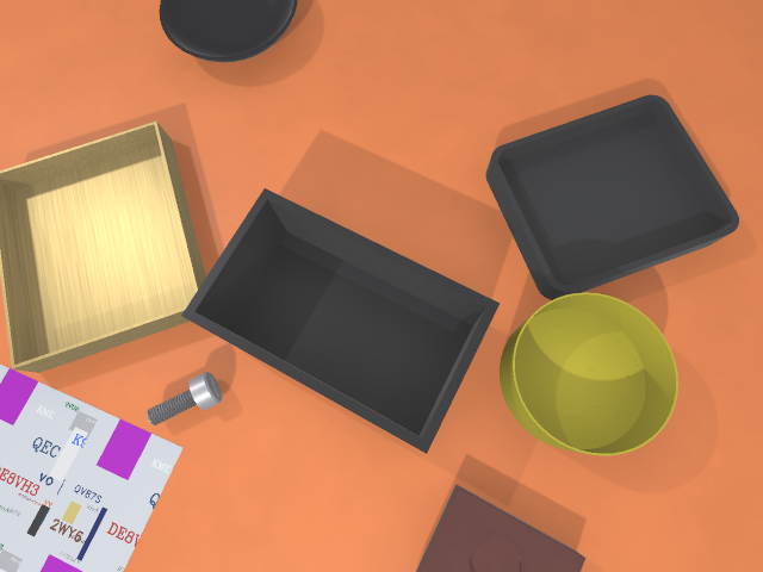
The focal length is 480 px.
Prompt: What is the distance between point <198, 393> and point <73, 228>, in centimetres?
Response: 17.4 cm

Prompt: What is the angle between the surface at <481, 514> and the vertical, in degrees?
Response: 90 deg

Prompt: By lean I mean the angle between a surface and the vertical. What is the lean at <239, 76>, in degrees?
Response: 90 deg

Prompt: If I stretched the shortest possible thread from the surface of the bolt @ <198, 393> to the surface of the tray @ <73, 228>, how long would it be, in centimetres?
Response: 4.2 cm

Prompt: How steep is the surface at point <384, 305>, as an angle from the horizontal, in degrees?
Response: 0 deg

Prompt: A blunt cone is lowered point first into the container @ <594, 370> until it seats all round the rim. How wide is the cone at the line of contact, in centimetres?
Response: 9.2 cm

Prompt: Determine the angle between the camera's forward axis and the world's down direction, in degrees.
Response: 16 deg

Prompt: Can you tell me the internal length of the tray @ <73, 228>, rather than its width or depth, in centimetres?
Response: 14.8 cm

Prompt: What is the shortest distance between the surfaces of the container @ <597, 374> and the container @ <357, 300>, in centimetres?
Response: 1.9 cm

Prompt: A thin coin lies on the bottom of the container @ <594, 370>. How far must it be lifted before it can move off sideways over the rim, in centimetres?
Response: 3.6 cm

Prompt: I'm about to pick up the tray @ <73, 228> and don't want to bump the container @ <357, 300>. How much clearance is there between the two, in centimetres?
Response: 1.1 cm

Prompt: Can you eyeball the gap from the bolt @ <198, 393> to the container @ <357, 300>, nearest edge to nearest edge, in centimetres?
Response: 2.5 cm

